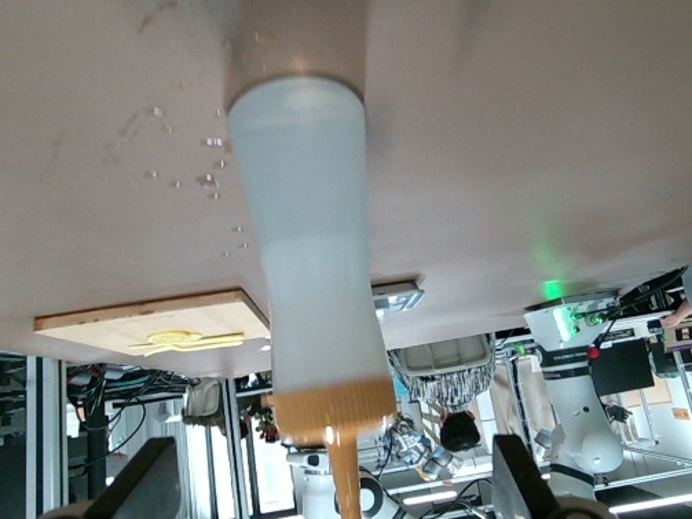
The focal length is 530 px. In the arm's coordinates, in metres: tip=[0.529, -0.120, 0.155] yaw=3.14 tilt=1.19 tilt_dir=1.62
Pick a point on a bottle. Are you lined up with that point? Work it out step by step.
Bottle: at (306, 315)
Going straight down, the gripper lands at: (284, 8)
Error right in the image ~ -0.010 m (as if seen from straight overhead; perspective puts the point's pixel right of the landing spot)
Error up in the image ~ -0.050 m
Image right, in the arm's axes = (cos(yaw), sin(yaw)) = (cos(3.14), sin(3.14)) = (-1.000, 0.002)
Image up, in the arm's axes = (-sin(yaw), cos(yaw)) = (-0.002, -1.000)
Move = error right * image right + error up * image up = -0.010 * (-1.000, 0.002) + (-0.050) * (-0.002, -1.000) = (0.010, 0.050) m
Target = tip + move = (0.529, -0.120) + (0.010, 0.050) = (0.539, -0.070) m
Length of the move = sqrt(0.010**2 + 0.050**2) = 0.051 m
Lined up (within 0.02 m)? 0.051 >= 0.02, so no
